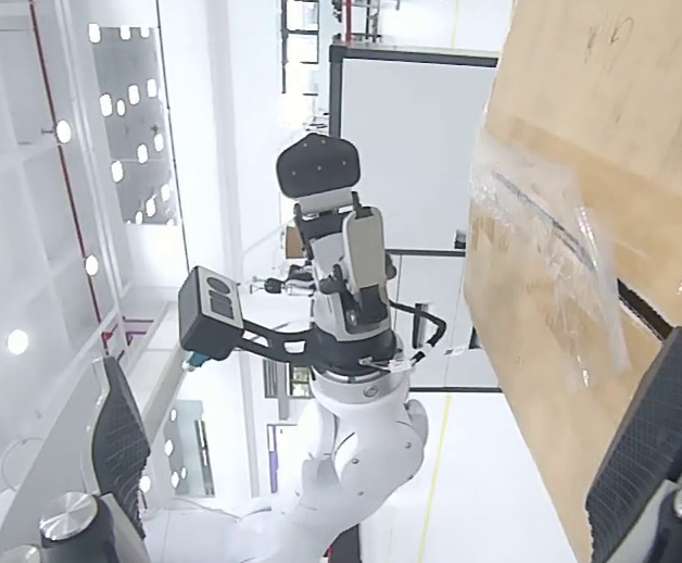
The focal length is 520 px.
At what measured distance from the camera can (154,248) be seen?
6750mm

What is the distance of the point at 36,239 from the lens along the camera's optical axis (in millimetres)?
5369

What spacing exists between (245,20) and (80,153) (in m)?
2.328

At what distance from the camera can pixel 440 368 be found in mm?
1118

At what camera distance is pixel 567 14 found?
0.257 m

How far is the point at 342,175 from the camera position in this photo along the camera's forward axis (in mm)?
379

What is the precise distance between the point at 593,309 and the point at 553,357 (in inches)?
1.70

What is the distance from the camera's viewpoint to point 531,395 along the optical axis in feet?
0.875

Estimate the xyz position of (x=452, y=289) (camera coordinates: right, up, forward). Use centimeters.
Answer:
(21.7, -2.8, 104.0)

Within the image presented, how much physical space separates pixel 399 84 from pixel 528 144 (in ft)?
2.110

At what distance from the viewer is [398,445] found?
0.420 metres

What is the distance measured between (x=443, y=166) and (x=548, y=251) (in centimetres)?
72.4

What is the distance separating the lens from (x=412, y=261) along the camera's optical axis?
1016mm

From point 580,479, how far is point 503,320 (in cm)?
12.3

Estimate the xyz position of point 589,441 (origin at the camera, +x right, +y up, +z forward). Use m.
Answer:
(0.100, -0.067, 0.206)

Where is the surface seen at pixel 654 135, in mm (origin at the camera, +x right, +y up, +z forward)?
(109, 50, 175)

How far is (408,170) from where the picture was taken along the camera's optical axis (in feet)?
3.112
